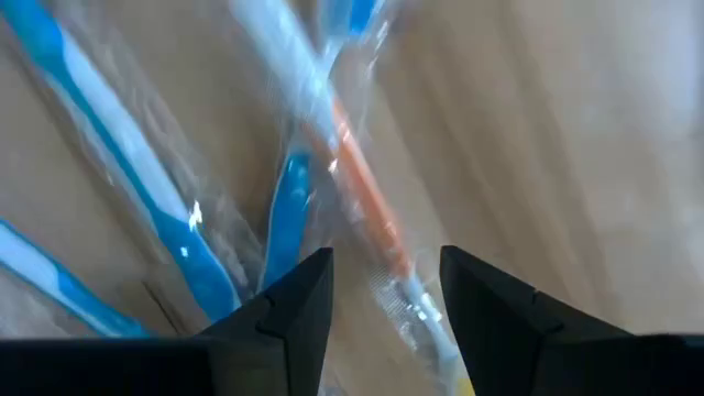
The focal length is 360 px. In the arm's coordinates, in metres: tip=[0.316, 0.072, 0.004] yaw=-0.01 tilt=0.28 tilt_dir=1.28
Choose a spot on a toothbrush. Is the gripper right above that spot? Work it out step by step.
Toothbrush: at (74, 78)
Going straight down, the gripper lands at: (387, 249)
Offset right in the picture: about -0.093 m
Offset up in the picture: about 0.053 m
Picture right, in the arm's axes = (cos(yaw), sin(yaw)) = (cos(-0.01), sin(-0.01)) = (1.000, -0.010)
Picture up, in the arm's axes = (-sin(yaw), cos(yaw)) = (0.010, 1.000)
Move = offset right * picture right + offset up * picture up = -0.093 * (1.000, -0.010) + 0.053 * (0.010, 1.000) = (-0.092, 0.054) m
Goal = tip + move = (0.316, 0.072) + (-0.092, 0.054) = (0.224, 0.126) m
Length of the move = sqrt((-0.092)^2 + 0.054^2) = 0.107 m
Lined up (within 0.02 m)? 0.107 >= 0.02, so no
